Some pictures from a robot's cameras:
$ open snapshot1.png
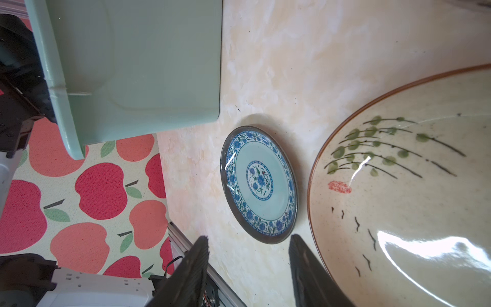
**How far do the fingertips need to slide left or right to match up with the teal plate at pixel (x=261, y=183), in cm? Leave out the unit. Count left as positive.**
-2

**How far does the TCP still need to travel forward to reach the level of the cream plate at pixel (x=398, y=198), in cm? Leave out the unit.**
4

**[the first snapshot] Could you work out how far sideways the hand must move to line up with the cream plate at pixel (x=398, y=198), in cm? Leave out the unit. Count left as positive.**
-11

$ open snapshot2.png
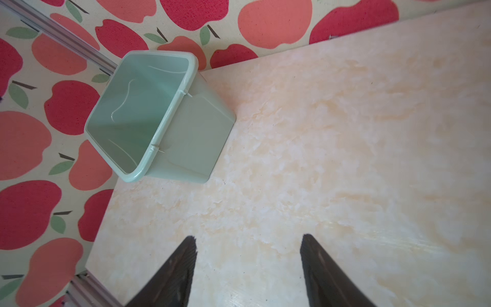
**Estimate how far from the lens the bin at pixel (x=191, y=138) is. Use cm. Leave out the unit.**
36

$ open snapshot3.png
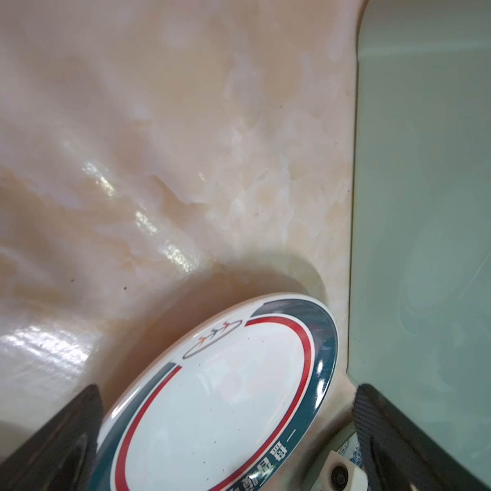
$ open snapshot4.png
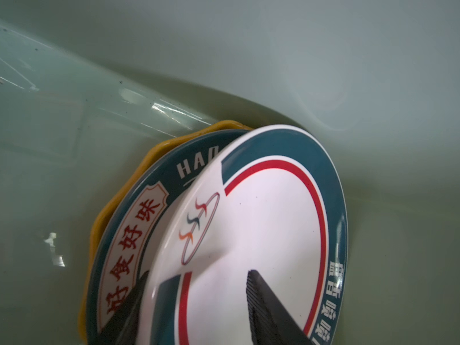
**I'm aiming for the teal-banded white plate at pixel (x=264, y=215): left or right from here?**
right

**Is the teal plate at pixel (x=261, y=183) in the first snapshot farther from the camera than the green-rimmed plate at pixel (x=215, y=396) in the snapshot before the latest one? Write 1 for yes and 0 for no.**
1

